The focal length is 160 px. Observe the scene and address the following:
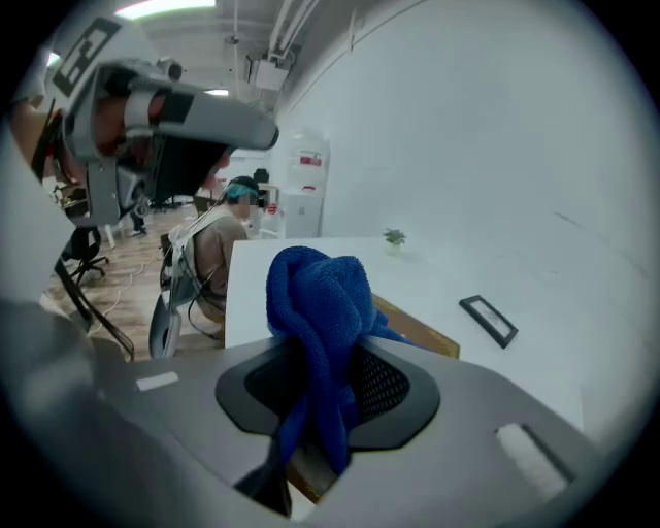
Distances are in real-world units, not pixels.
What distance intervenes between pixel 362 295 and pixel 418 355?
0.168ft

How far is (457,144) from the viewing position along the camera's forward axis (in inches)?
13.85

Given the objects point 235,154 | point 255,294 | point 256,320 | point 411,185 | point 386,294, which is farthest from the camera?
point 235,154

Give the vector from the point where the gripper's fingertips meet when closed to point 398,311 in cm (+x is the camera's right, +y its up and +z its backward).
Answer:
(10.2, -2.3, -9.9)

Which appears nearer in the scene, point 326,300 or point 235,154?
point 326,300

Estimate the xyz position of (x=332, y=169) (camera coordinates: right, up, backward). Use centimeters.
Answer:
(0.2, 66.0, -105.7)

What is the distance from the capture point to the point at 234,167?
13.625 feet

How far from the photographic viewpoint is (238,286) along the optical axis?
253 millimetres

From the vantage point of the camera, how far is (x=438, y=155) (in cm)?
41.9

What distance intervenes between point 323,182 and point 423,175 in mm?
849

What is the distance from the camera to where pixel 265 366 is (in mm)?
63

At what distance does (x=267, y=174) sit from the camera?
4.438m

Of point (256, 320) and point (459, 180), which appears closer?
point (256, 320)

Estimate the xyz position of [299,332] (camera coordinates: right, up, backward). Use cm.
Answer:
(-2.0, -4.5, -8.9)

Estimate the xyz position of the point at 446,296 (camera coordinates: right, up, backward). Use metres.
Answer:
(0.294, -0.098, -0.343)

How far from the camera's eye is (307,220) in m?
1.220

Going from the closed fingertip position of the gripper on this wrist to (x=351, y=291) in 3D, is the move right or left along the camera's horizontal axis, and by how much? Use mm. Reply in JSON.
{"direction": "right", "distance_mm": 20}

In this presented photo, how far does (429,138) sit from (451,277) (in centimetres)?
50.6

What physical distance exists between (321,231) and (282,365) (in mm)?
1255

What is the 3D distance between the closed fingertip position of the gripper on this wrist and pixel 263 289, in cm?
19.3

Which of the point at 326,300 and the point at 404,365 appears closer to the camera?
the point at 404,365

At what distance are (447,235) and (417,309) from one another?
0.321 m

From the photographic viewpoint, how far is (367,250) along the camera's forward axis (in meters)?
0.532

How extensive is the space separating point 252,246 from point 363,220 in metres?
0.604

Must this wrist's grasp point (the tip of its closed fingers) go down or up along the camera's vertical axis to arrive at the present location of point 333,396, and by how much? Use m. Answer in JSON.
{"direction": "down", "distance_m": 0.042}

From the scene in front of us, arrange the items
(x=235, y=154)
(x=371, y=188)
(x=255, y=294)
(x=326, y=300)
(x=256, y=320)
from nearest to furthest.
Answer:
(x=326, y=300)
(x=256, y=320)
(x=255, y=294)
(x=371, y=188)
(x=235, y=154)

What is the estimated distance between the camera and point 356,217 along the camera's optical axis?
871 millimetres
